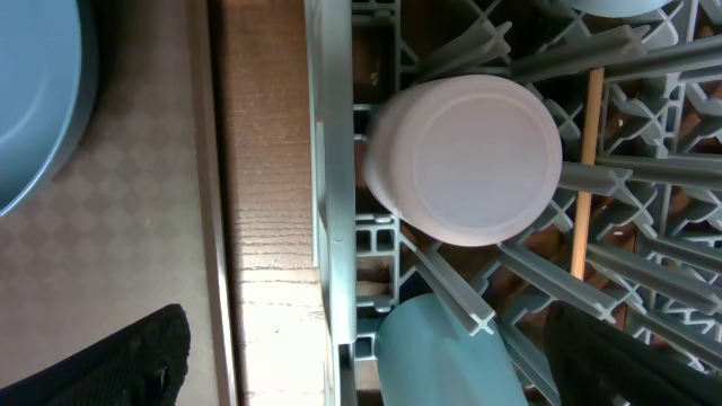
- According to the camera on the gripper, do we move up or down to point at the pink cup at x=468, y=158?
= up
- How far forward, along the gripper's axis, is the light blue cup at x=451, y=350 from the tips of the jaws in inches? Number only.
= 2.1
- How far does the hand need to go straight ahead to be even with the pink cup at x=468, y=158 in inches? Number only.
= 1.6
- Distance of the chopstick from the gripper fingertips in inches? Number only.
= 7.1
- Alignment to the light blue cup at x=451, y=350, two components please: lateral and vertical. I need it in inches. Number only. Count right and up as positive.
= (+1.7, -2.4)
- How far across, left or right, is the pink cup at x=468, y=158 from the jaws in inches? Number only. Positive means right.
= +1.4
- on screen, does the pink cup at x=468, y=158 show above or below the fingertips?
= above
